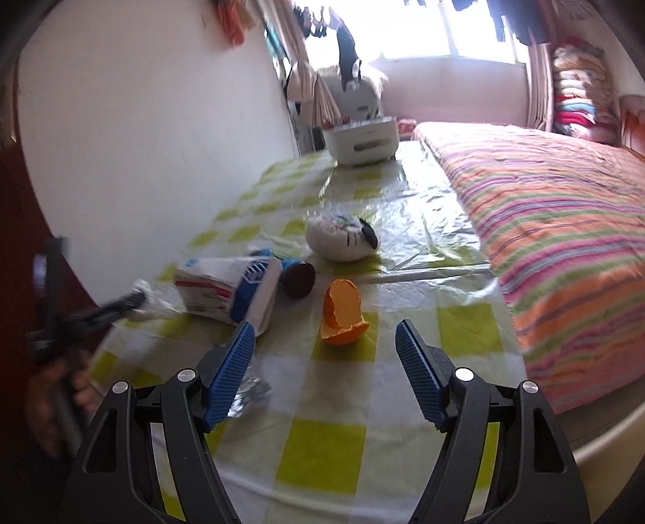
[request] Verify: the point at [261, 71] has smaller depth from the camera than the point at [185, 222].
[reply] nope
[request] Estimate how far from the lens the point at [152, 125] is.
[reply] Roughly 0.527 m.
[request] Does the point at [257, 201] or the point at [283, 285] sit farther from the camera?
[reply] That's the point at [257, 201].
